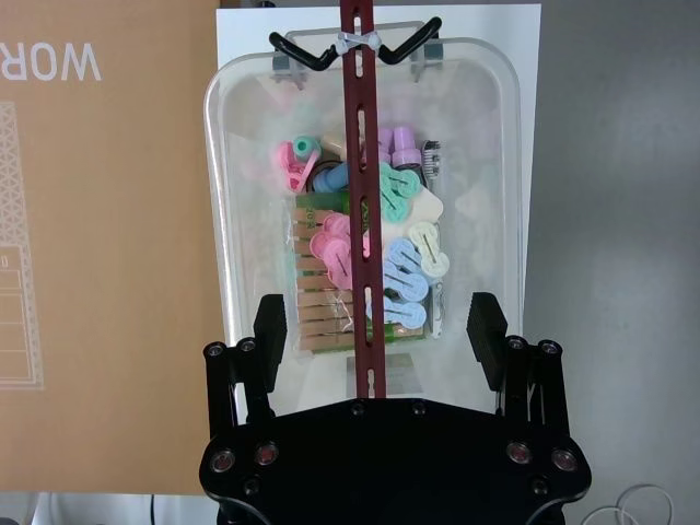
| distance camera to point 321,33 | 28.6 centimeters |
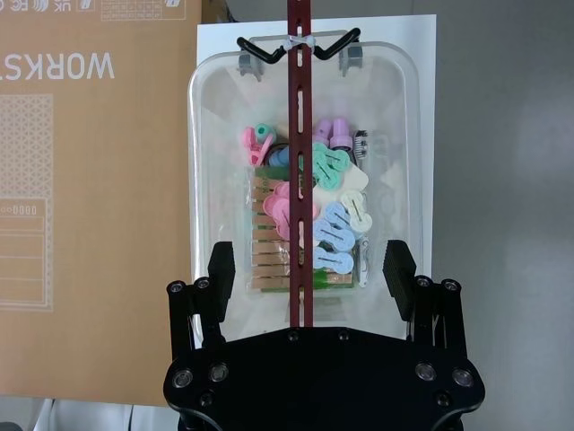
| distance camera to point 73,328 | 52.6 centimeters |
